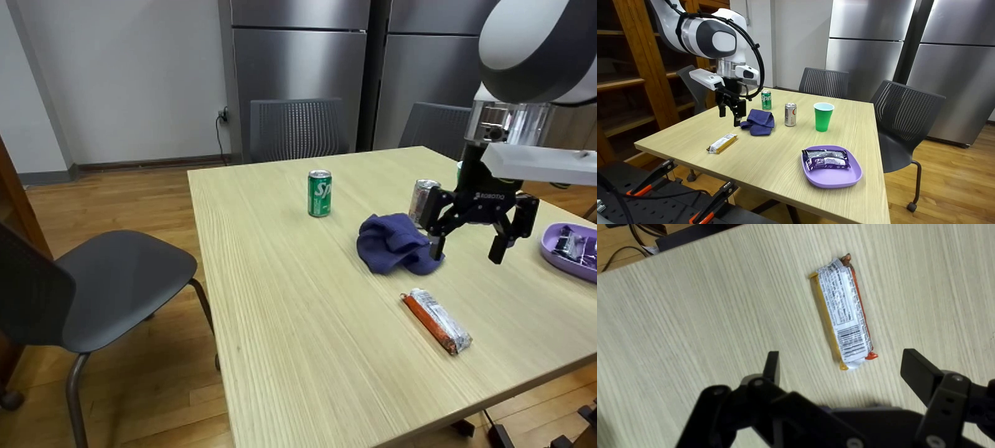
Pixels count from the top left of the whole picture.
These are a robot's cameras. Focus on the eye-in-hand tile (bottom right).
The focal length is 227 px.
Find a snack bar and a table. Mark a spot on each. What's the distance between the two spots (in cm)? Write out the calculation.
Snack bar: at (844, 311), depth ≈ 23.9 cm
Table: at (706, 317), depth ≈ 25.1 cm
Gap across the image ≈ 15.0 cm
Depth gap = 25.1 − 23.9 = 1.2 cm
Total distance = √(gap across the image² + depth gap²) = √(15.0² + 1.2²) = 15.0 cm
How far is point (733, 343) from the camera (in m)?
0.261
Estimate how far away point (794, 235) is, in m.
0.242
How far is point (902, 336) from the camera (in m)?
0.278
